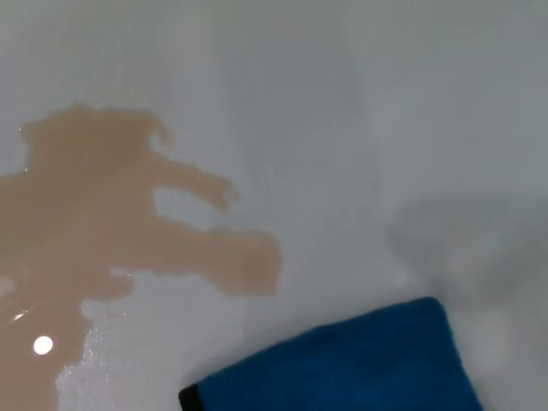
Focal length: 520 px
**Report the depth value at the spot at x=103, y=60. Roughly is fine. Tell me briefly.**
It's roughly 249 mm from the lens.

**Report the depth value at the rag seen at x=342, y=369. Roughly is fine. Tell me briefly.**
It's roughly 246 mm from the lens.

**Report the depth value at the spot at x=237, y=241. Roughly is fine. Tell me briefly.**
It's roughly 246 mm from the lens.

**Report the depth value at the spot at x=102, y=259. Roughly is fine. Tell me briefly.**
It's roughly 237 mm from the lens.

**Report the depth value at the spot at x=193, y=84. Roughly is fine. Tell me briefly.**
It's roughly 253 mm from the lens.

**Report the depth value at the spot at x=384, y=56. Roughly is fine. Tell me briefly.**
It's roughly 267 mm from the lens.

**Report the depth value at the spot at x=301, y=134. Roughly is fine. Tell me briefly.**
Roughly 258 mm.

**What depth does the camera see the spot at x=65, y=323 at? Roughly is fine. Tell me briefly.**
About 231 mm from the camera.

